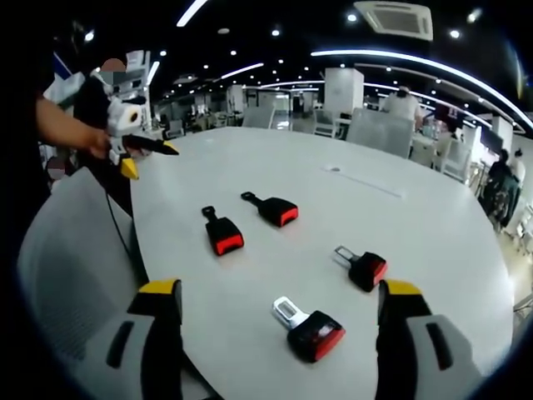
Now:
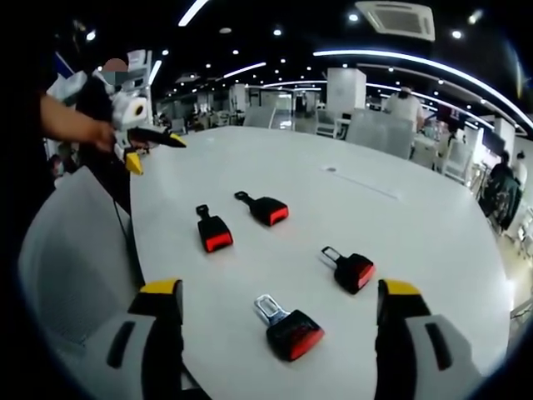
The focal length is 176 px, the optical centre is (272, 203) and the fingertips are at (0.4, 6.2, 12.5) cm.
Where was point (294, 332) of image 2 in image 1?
[317, 334]
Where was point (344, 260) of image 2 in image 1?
[357, 259]
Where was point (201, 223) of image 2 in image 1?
[209, 225]
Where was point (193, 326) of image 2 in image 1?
[206, 332]
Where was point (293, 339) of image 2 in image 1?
[316, 340]
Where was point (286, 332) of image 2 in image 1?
[309, 333]
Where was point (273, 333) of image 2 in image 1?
[295, 336]
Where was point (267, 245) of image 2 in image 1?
[279, 246]
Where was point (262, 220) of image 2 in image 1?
[272, 221]
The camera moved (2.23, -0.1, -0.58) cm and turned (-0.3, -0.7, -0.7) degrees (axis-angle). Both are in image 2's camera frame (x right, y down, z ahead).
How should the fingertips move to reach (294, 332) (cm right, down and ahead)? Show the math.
Match in image 1: (317, 334)
Lens distortion: too large to triangulate
Depth ≈ 14.1 cm
Right of the camera ≈ 2.1 cm
Down from the camera ≈ 13.0 cm
From the fingertips = (right, down, depth) − fingertips = (2.1, 13.0, 14.1) − (0.4, 6.2, 12.5) = (1.7, 6.8, 1.6) cm
Between the fingers? no
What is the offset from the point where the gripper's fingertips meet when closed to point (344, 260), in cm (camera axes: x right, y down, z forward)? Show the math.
Match in image 1: (357, 259)
Lens distortion: too large to triangulate
Depth ≈ 23.0 cm
Right of the camera ≈ 10.3 cm
Down from the camera ≈ 8.2 cm
From the fingertips = (right, down, depth) − fingertips = (10.3, 8.2, 23.0) − (0.4, 6.2, 12.5) = (9.9, 2.0, 10.5) cm
Between the fingers? no
